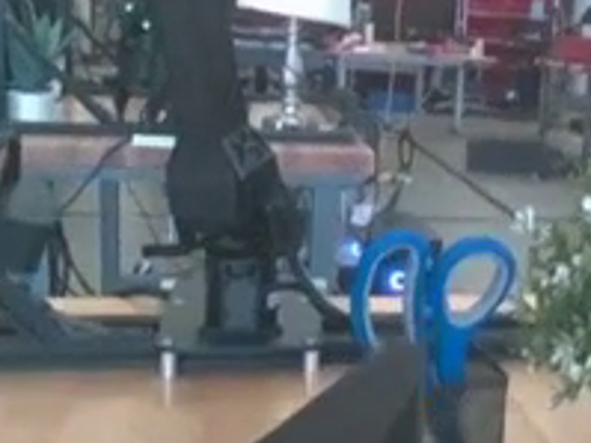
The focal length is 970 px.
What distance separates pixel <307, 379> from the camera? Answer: approx. 0.76 m
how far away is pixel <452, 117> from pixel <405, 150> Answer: approx. 0.32 m
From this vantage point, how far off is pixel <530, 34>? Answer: approx. 4.43 m
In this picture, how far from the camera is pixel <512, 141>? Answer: approx. 4.46 m
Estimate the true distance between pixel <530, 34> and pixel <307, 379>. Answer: approx. 3.96 m
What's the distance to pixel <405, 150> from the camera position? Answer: approx. 4.40 m
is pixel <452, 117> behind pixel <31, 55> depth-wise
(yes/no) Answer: yes
